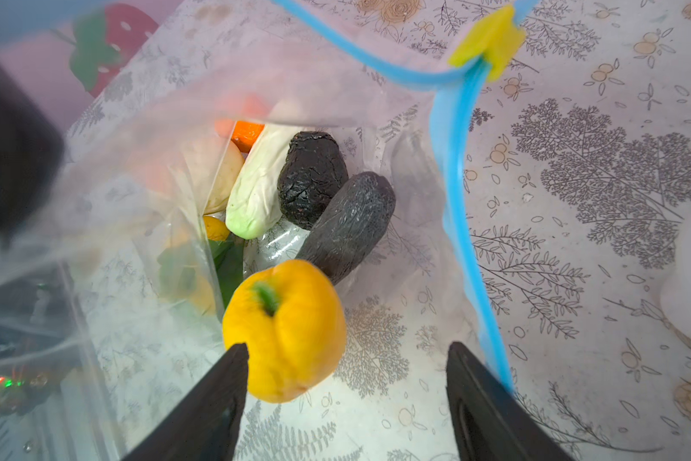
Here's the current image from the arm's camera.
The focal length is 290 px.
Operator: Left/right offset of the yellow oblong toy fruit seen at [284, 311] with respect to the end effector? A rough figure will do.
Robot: It comes to 3 cm to the left.
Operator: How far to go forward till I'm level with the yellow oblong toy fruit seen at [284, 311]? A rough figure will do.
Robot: About 5 cm, forward only.
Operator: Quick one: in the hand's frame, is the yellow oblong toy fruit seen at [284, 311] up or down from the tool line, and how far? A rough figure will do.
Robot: Go 3 cm down.
